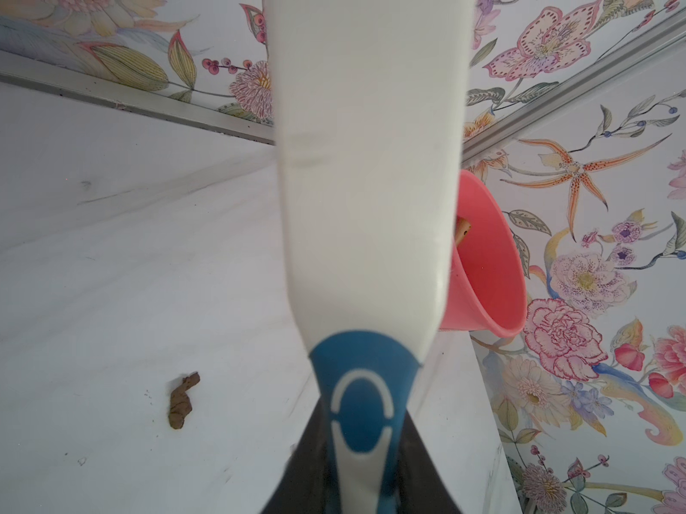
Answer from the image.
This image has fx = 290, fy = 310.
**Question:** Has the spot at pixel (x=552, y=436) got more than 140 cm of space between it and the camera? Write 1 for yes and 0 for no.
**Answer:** 0

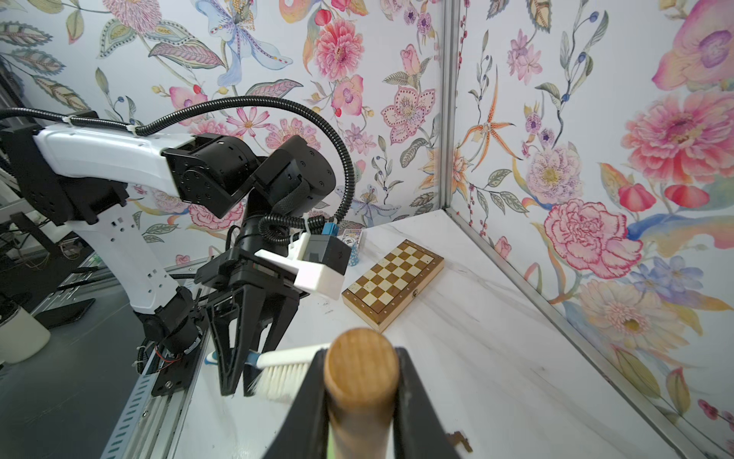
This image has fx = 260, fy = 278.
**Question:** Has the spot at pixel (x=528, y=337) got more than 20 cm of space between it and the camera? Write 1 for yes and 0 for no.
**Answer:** 1

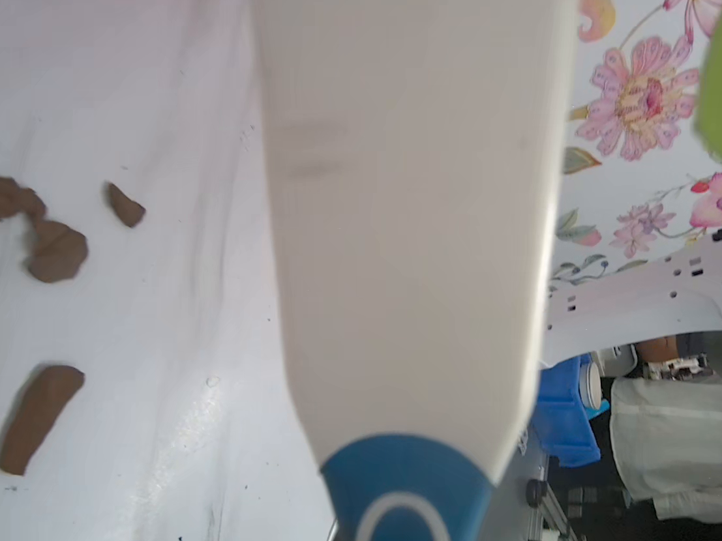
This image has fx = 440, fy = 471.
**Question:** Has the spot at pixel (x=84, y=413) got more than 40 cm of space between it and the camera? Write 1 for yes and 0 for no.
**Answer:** 0

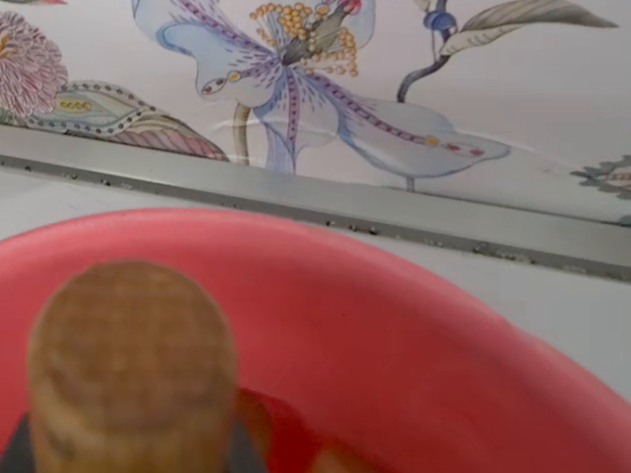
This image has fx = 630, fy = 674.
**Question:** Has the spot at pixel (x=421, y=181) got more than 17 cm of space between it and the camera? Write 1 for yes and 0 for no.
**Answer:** 1

